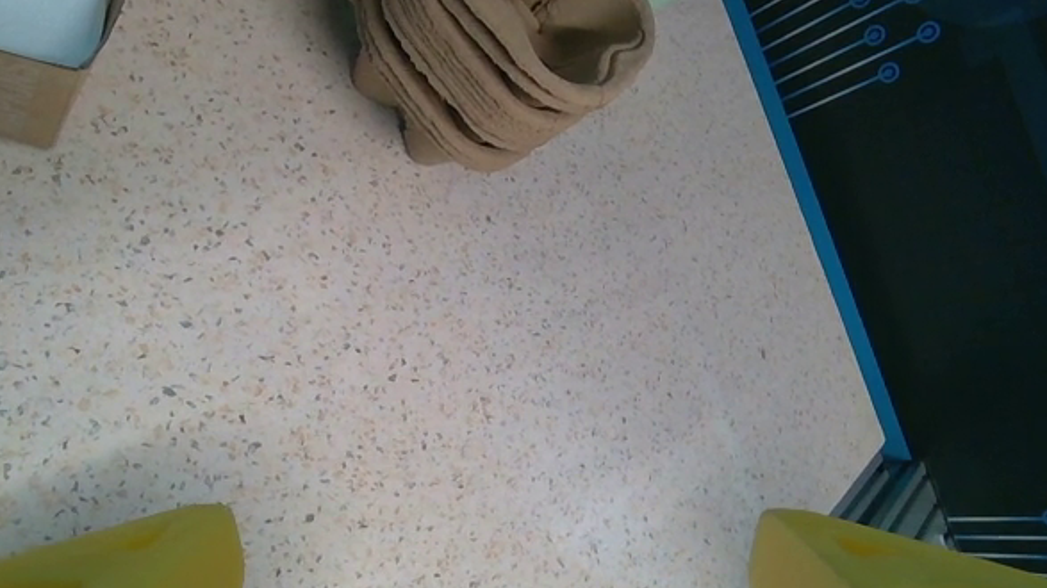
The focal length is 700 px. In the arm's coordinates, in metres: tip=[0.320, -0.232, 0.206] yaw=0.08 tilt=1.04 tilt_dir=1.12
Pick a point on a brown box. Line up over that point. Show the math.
Brown box: at (4, 93)
Spot straight below the gripper: (122, 544)
Gap right in the image ≈ -0.067 m
Gap up in the image ≈ 0.130 m
Image right, in the arm's axes = (cos(yaw), sin(yaw)) = (cos(0.08), sin(0.08)) = (0.997, 0.080)
Image up, in the arm's axes = (-sin(yaw), cos(yaw)) = (-0.080, 0.997)
Move = gap right × image right + gap up × image up = -0.067 × (0.997, 0.080) + 0.130 × (-0.080, 0.997) = (-0.077, 0.124) m
Goal = tip + move = (0.320, -0.232) + (-0.077, 0.124) = (0.243, -0.108) m
Length of the move = √((-0.077)² + 0.124²) = 0.146 m
Lined up before the move (within 0.02 m)? 0.146 ≥ 0.02, so no
